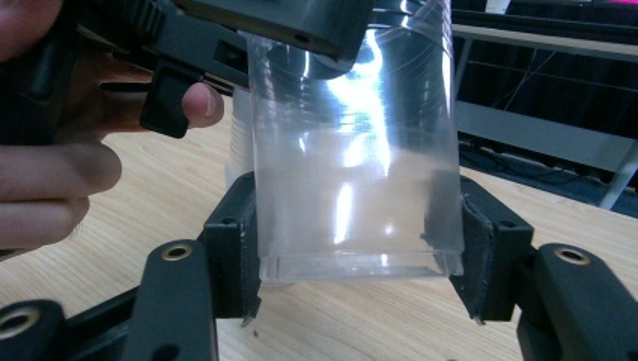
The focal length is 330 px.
[request] Tell me the distance from the camera to the spot at pixel (244, 68). (Unit: centimeters)
[reply] 13.8
[request] I want to know how far the spot at pixel (118, 315) is from the spot at pixel (191, 94). (Unit: centimeters)
[reply] 10.4
[request] please estimate depth for the spot at pixel (146, 142)
(Unit: centimeters)
[reply] 45.9
[request] The spot at pixel (485, 112) vs the spot at pixel (191, 94): is the first one nearer the camera? Yes or no?
[reply] no
[request] Compute the depth of the spot at pixel (587, 346) in camera coordinates. (Unit: centimeters)
[reply] 4.8
[request] Estimate how far from the lens the spot at pixel (494, 103) is. (Unit: centimeters)
[reply] 180.4
[request] Could you estimate how far the spot at pixel (118, 315) is from the camera, in centimeters?
[reply] 6.6
